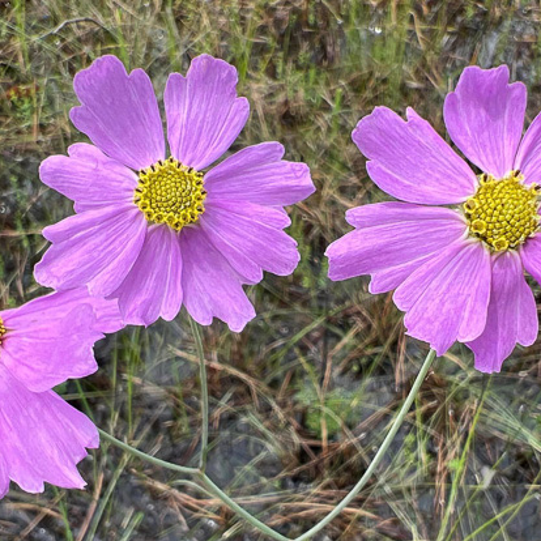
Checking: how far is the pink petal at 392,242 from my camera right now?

15.4 cm

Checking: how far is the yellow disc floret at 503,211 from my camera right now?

15.4 cm

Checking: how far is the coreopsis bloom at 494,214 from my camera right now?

15.5 cm

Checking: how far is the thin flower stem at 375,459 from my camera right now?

16.1 cm

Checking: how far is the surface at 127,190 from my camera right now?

15.6 cm

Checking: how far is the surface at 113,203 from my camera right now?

15.5 cm

